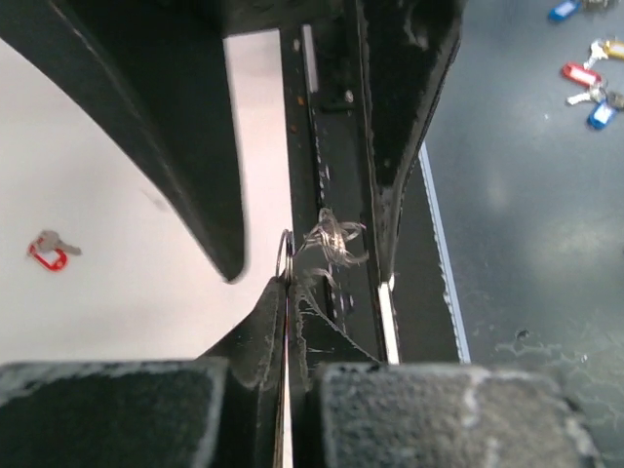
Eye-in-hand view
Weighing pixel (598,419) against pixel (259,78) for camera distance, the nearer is pixel (598,419).
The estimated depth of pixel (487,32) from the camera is 22.5 inches.
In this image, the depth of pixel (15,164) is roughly 19.1 inches.
